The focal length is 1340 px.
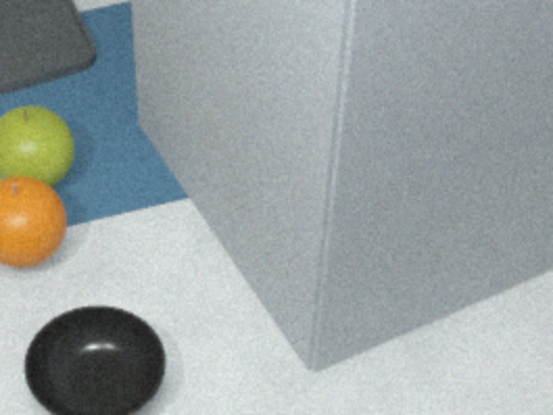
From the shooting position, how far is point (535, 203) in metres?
0.896

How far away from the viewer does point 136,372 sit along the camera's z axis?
0.901 meters

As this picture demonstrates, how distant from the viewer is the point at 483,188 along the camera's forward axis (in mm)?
850

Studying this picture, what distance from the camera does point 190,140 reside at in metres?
0.955

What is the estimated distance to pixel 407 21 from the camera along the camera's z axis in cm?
69.7

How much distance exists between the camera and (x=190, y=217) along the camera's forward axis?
0.999 metres

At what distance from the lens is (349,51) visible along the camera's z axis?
2.265ft

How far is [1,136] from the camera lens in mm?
968

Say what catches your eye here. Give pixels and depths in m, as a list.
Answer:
- bowl (94, 365): 0.905 m
- tray (21, 26): 1.122 m
